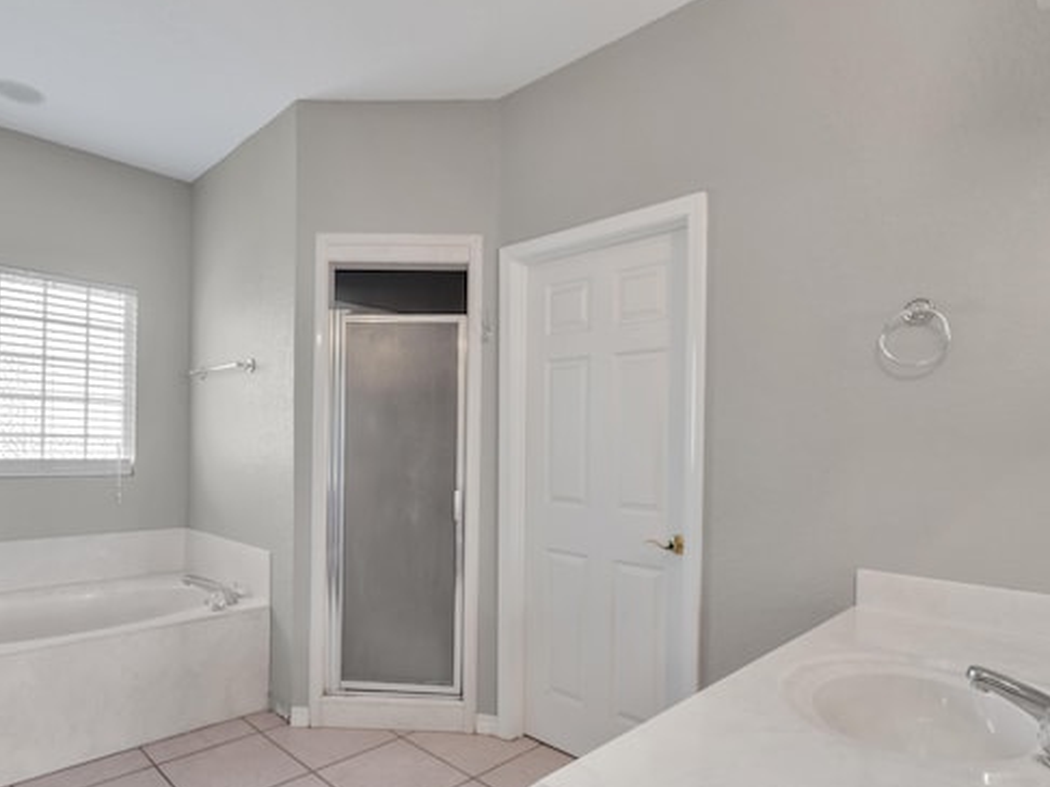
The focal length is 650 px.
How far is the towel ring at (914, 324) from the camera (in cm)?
167.9
